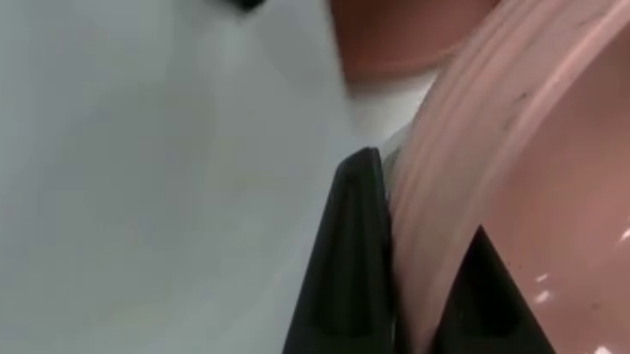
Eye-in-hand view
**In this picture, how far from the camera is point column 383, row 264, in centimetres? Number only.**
10.0

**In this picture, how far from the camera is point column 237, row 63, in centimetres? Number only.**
21.4

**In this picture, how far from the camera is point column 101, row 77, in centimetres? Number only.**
18.2

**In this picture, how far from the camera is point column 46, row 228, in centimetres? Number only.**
20.0

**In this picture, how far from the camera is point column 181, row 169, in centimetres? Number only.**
22.5

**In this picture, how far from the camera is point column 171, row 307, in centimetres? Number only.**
26.9

